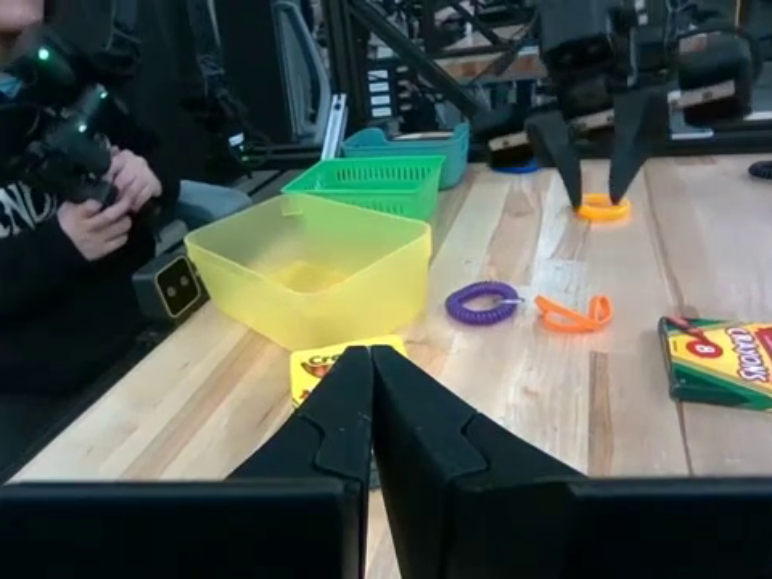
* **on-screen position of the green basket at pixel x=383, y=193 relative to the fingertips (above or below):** above
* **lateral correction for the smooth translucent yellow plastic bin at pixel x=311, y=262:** left
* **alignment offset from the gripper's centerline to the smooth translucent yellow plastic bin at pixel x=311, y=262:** left 0.028 m and down 0.100 m
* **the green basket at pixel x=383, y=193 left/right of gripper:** right
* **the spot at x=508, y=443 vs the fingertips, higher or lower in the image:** lower
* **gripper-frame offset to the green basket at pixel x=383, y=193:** right 0.042 m, down 0.036 m and forward 0.408 m
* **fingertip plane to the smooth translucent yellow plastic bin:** 0.390 m
